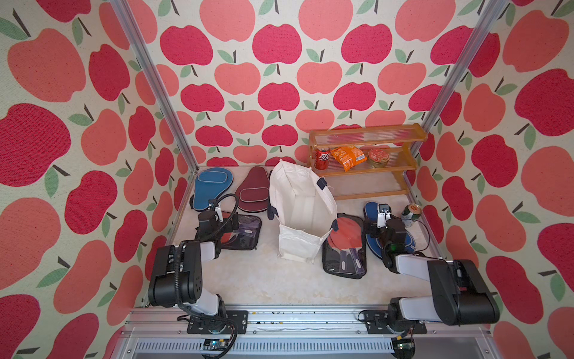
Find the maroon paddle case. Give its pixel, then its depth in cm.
(253, 190), 106.7 cm
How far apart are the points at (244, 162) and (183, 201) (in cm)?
38.6
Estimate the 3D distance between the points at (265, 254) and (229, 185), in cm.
40.6
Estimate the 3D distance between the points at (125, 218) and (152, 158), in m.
0.270
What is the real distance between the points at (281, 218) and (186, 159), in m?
0.709
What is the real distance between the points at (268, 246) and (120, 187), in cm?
57.4
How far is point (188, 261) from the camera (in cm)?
48.4
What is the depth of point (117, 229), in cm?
71.3
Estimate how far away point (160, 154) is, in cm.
94.6
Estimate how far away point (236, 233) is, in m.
0.938
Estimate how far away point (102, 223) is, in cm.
64.9
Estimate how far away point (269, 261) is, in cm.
90.1
